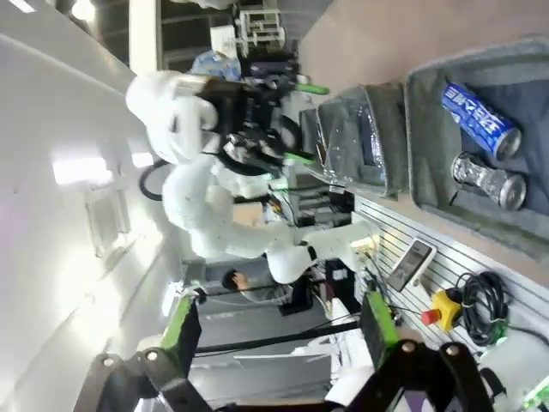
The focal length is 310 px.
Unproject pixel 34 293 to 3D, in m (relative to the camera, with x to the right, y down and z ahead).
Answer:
(-1.632, 0.551, 1.609)

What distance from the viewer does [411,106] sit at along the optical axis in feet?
1.42

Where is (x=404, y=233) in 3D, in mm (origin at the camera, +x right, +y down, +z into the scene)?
(401, 66, 894)

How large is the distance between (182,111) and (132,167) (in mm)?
3883

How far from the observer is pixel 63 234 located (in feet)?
6.87

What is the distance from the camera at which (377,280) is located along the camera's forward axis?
107.9cm

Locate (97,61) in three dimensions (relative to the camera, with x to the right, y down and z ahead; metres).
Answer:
(-1.948, -1.663, 2.737)

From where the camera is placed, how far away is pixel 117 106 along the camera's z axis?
11.133 ft

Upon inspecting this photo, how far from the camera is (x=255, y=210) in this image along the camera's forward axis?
10.812 ft

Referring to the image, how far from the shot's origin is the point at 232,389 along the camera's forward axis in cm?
317.4

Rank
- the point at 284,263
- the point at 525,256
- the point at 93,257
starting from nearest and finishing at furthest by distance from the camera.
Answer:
1. the point at 525,256
2. the point at 284,263
3. the point at 93,257

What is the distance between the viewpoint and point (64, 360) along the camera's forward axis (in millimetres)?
1726

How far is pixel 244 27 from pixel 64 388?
5238mm

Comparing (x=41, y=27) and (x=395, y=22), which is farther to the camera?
(x=41, y=27)

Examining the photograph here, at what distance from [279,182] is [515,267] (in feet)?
7.19

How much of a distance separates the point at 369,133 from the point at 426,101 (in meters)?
0.30

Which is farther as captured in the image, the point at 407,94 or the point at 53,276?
the point at 53,276

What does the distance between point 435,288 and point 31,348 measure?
7.330 feet

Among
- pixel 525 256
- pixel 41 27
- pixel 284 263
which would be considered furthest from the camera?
pixel 41 27

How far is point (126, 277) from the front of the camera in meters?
3.16

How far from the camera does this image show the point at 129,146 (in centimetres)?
376.4

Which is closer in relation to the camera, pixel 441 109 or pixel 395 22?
pixel 441 109

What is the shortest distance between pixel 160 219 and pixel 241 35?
3302 mm
